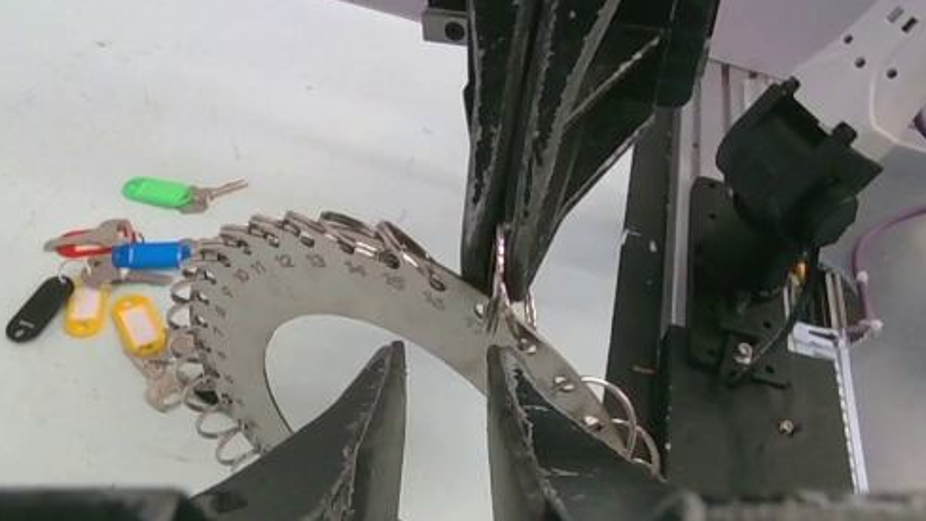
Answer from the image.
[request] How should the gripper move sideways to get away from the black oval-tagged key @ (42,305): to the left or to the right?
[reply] right
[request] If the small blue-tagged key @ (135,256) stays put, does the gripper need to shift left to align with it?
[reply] Yes.
